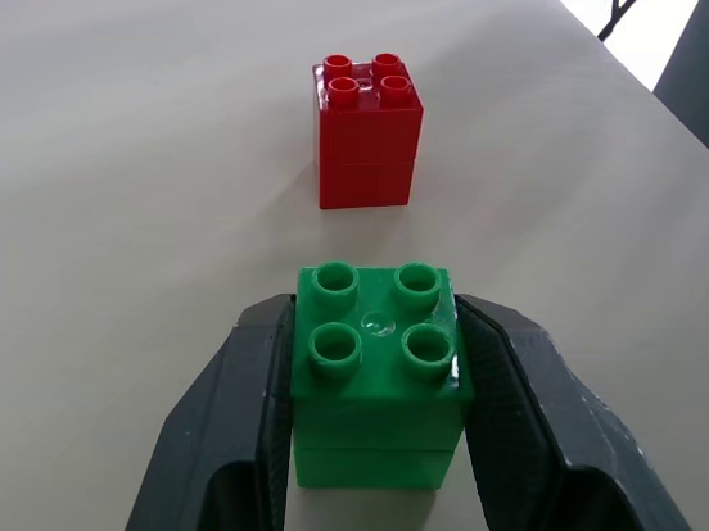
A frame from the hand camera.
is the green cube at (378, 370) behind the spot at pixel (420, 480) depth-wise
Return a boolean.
False
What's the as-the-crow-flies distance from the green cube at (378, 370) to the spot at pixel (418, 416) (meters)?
0.01
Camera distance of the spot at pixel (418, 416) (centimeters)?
8
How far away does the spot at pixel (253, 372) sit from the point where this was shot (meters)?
0.07
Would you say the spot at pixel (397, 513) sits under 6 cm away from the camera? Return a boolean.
False
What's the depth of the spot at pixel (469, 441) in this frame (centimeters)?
8
